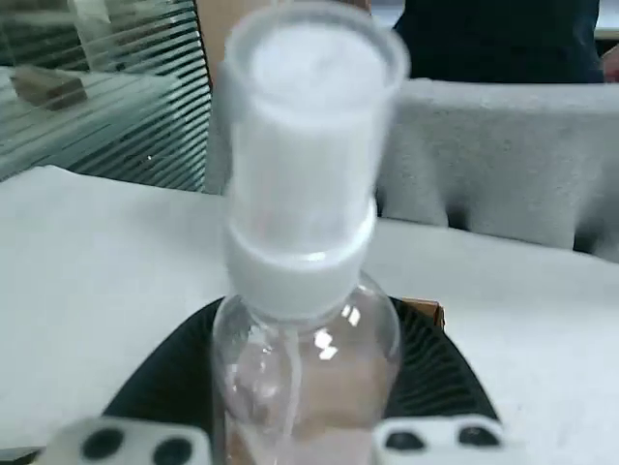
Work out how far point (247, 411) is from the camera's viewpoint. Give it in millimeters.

103 mm

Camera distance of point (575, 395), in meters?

0.344 m

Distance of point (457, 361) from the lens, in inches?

3.7 in

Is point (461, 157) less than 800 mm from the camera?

Yes

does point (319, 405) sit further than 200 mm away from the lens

No

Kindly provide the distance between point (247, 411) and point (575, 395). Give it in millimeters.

337 mm

